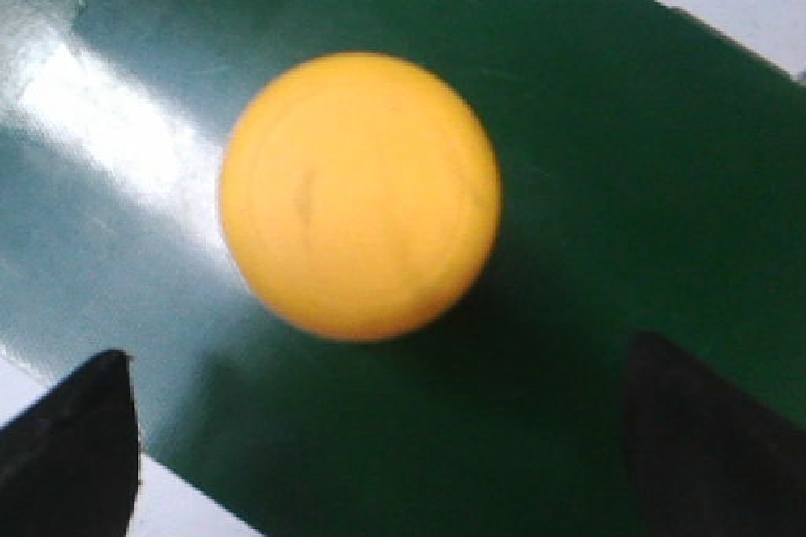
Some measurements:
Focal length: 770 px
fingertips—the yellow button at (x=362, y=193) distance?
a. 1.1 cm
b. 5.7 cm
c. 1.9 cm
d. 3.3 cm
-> d
